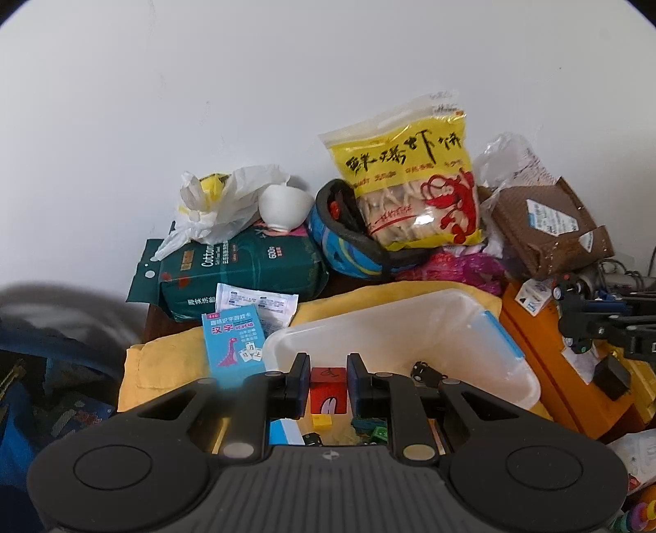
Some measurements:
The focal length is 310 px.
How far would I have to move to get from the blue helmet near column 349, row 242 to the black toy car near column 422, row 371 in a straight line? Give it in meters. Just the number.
0.232

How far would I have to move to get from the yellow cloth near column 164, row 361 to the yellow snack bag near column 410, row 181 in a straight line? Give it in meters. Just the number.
0.489

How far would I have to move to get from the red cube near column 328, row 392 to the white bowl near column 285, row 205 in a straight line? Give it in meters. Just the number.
0.410

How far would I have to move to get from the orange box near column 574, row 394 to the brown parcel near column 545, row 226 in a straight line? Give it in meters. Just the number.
0.302

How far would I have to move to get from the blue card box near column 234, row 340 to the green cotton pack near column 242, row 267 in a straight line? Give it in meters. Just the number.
0.129

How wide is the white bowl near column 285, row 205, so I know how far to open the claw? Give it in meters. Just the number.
0.094

